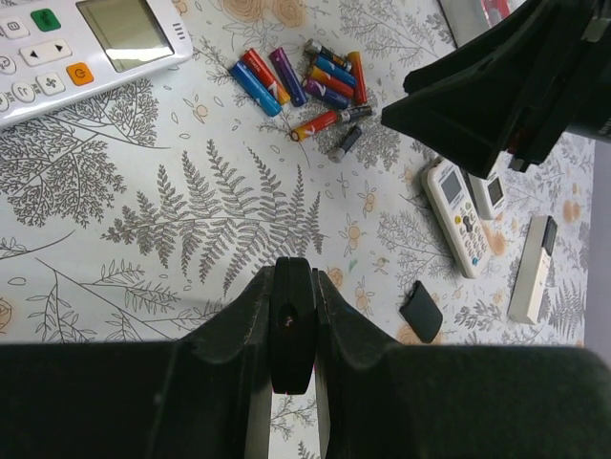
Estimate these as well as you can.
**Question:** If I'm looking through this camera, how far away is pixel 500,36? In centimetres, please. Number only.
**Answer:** 22.5

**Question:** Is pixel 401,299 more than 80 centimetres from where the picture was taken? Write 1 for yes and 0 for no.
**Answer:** 0

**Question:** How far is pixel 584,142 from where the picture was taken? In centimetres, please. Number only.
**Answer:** 66.4

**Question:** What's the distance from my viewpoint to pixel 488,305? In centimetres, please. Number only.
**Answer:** 45.1

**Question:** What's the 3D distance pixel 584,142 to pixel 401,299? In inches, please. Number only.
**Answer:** 22.3

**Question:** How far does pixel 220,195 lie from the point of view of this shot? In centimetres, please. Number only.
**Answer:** 24.8

